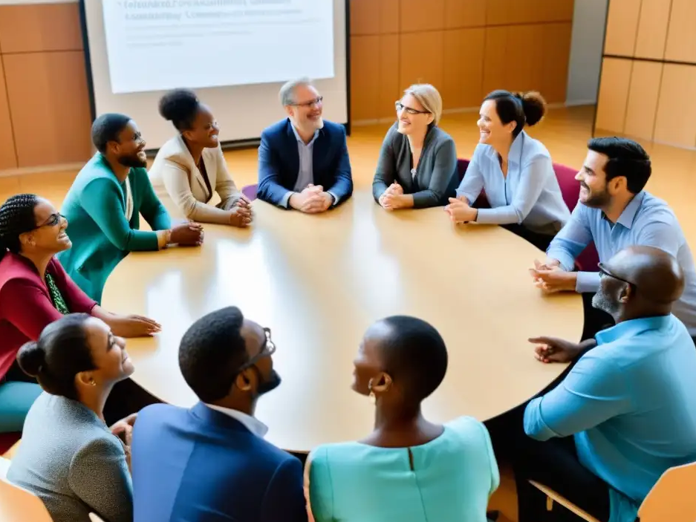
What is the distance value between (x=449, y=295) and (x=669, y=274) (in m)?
0.81

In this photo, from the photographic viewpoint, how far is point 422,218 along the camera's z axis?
3.35 m

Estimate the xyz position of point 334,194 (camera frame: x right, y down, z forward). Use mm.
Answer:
(-67, -329, 3547)

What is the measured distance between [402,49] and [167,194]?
4.88m

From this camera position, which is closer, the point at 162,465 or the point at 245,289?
the point at 162,465

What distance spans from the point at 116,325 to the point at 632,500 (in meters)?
1.62

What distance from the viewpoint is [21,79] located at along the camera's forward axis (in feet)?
21.7

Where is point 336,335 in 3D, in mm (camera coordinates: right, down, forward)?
(-36, 239, 2266)

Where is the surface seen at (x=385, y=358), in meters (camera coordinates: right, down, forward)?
(0.08, 0.21, 1.52)

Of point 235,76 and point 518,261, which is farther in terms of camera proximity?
point 235,76

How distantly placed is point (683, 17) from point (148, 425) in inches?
296

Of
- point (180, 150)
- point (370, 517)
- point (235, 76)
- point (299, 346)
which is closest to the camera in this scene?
point (370, 517)

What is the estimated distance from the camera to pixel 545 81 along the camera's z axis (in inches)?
369

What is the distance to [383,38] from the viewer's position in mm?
8315

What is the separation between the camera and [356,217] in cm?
338

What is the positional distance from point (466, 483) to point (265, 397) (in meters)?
0.69

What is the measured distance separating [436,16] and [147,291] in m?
6.86

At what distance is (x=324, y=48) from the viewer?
7578mm

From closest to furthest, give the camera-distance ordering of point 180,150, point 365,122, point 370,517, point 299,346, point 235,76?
point 370,517
point 299,346
point 180,150
point 235,76
point 365,122

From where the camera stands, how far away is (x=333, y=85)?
777 centimetres

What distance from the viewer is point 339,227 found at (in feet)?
10.6

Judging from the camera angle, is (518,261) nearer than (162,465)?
No

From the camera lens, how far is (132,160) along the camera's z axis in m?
3.10
